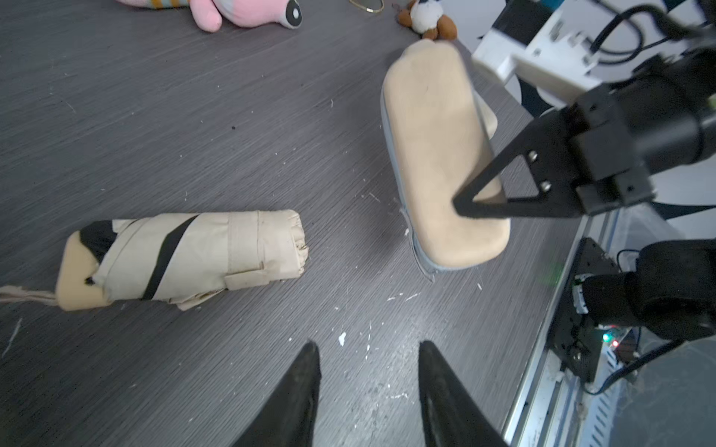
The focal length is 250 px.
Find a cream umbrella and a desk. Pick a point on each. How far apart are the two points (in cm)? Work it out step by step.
Cream umbrella: at (186, 259), depth ~ 18.5 cm
Desk: at (193, 116), depth ~ 27.4 cm
Offset across the image ~ 14.3 cm
Depth offset = 27.4 - 18.5 = 8.9 cm
Distance = sqrt(offset across the image**2 + depth offset**2) = sqrt(14.3**2 + 8.9**2) = 16.8 cm
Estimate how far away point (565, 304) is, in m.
0.35
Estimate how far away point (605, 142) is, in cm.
13.1
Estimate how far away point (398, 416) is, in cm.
24.1
